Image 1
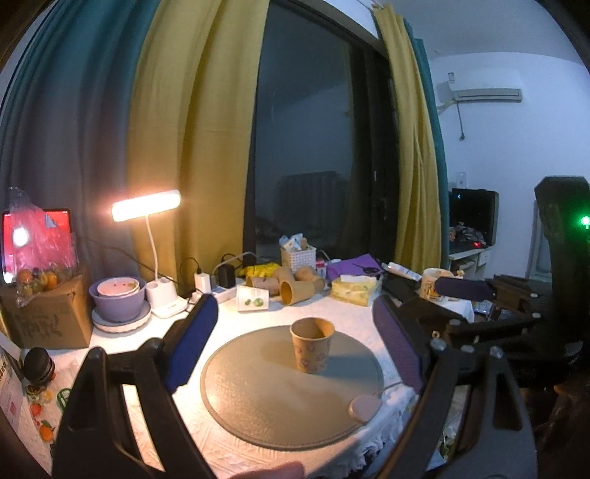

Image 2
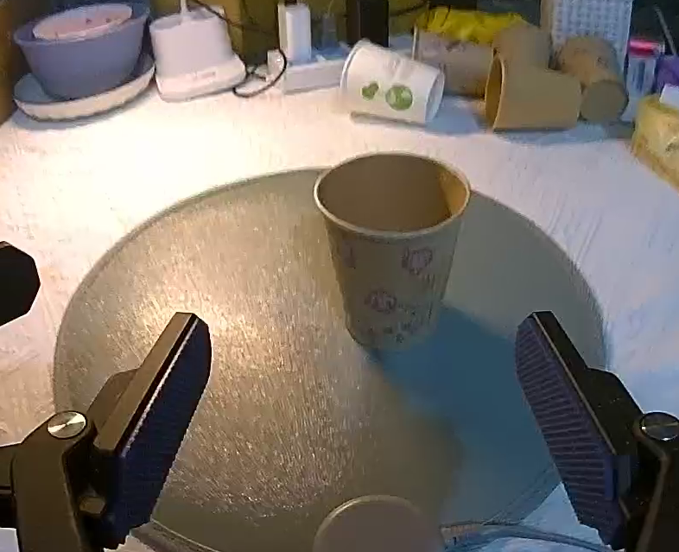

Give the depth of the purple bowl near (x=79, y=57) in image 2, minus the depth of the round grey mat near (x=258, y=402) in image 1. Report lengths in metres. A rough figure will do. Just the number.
0.21
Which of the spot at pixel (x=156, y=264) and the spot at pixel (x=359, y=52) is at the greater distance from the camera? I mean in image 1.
spot at pixel (x=359, y=52)
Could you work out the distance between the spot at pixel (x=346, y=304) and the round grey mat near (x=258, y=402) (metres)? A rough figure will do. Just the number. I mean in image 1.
0.39
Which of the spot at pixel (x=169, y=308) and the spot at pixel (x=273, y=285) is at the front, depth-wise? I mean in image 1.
spot at pixel (x=169, y=308)
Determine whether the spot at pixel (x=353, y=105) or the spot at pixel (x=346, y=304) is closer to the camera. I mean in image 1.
spot at pixel (x=346, y=304)
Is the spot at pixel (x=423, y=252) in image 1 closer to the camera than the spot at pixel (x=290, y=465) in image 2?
no
